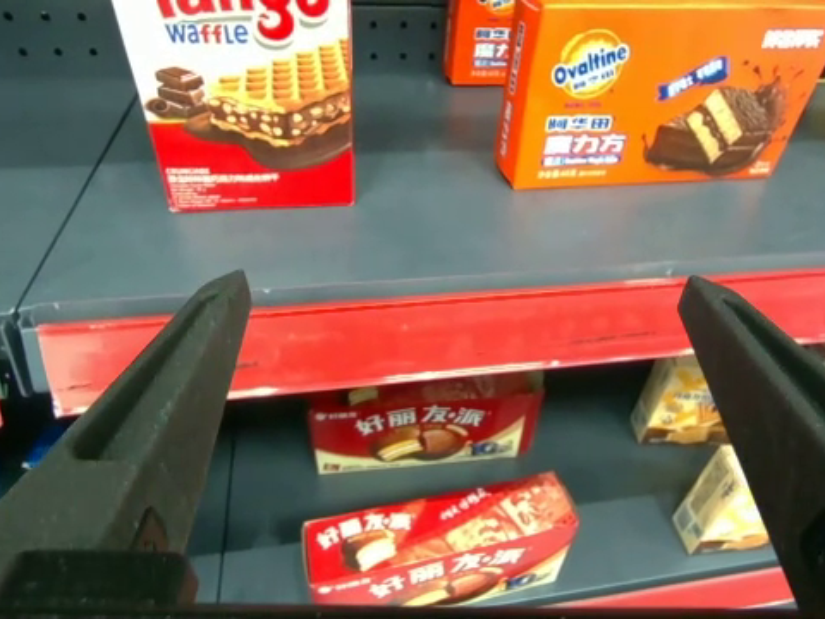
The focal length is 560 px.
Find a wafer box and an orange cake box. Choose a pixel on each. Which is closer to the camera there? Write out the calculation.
Wafer box: pixel (238, 61), depth ~ 25.1 cm
Orange cake box: pixel (659, 88), depth ~ 29.9 cm
Depths: 25.1 < 29.9
Answer: wafer box
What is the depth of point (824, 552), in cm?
8.0
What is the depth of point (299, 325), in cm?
24.7
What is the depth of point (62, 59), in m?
0.46
